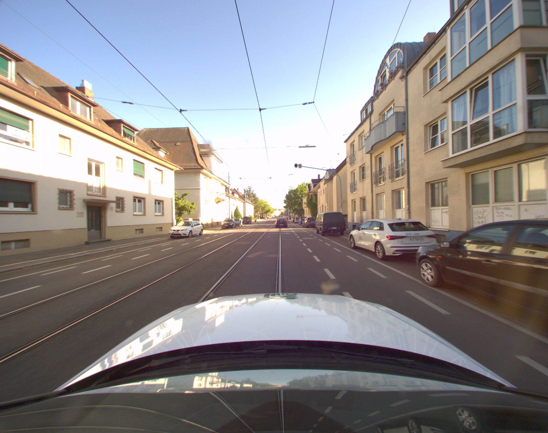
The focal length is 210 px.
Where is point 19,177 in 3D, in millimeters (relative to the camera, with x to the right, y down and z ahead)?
(-11214, -1624, 8886)

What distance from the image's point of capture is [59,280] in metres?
5.38

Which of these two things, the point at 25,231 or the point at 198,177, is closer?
the point at 25,231

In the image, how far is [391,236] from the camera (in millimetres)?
6717

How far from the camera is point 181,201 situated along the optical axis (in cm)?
2569

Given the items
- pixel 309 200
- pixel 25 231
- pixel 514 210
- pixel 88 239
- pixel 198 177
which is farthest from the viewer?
pixel 309 200

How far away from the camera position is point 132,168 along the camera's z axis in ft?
51.7

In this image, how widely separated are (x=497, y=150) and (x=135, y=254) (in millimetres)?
13603

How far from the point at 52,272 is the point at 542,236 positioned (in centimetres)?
1113

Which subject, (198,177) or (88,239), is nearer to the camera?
(88,239)

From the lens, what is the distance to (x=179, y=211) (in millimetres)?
24594

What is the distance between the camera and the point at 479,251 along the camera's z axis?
11.2ft

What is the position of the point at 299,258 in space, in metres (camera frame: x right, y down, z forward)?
(0.82, 1.59, 7.62)

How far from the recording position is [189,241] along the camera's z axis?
45.6 feet

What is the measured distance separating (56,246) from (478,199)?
18798 millimetres

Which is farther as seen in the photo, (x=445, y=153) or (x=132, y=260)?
(x=445, y=153)

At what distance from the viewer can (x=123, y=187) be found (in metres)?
14.8

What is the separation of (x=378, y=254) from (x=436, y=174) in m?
5.07

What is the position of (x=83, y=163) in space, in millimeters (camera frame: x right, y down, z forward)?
(-11194, -2936, 11818)

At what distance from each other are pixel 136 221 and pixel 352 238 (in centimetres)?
1603

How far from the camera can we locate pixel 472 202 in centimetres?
766

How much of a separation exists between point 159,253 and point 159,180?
13180 millimetres

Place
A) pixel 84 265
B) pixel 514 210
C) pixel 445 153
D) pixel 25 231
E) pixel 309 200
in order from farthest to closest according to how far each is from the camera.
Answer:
pixel 309 200, pixel 25 231, pixel 445 153, pixel 84 265, pixel 514 210
